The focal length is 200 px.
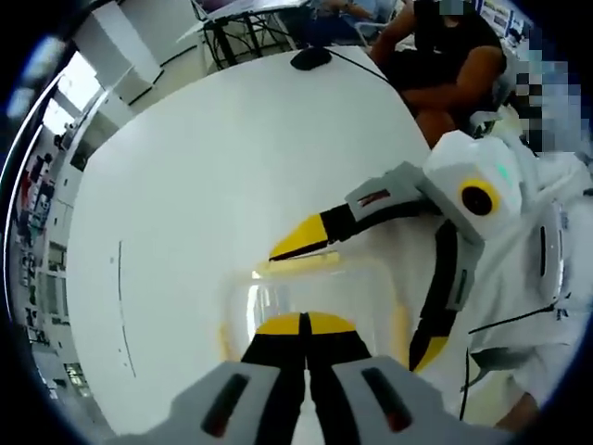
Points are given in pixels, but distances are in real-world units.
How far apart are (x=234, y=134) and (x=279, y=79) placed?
155 mm

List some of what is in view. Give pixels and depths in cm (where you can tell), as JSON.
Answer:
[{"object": "black mouse", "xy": [310, 57], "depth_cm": 28.4}, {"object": "white table", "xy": [204, 185], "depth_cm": 24.9}, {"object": "clear plastic storage box", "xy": [278, 297]}, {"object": "white sleeve", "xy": [542, 306]}, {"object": "seated person", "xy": [445, 65]}]

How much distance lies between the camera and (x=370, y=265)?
18.9 centimetres

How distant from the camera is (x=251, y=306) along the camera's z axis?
0.194 metres

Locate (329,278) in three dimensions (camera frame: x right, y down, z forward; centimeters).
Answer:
(2.9, 5.8, 19.2)

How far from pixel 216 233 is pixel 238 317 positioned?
0.341 feet

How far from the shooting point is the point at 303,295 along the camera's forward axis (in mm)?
191

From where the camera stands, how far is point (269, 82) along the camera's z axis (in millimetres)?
302

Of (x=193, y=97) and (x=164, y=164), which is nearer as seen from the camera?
(x=164, y=164)

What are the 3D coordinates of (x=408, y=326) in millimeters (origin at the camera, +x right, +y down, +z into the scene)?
(114, 112, 163)

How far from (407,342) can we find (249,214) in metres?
0.232

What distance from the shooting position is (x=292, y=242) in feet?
0.442

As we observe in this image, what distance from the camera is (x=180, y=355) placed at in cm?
18.3

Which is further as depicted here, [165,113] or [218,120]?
[165,113]

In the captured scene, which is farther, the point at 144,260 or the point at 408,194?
the point at 144,260

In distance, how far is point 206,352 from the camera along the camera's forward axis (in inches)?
7.16

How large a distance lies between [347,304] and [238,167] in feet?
0.705

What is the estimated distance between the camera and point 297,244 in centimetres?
13.3
